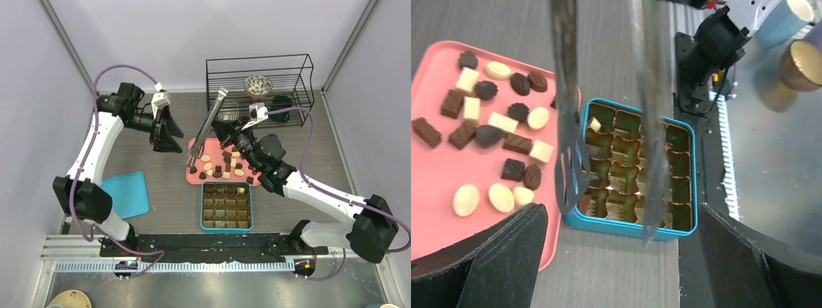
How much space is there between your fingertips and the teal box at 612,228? ~10.5 inches
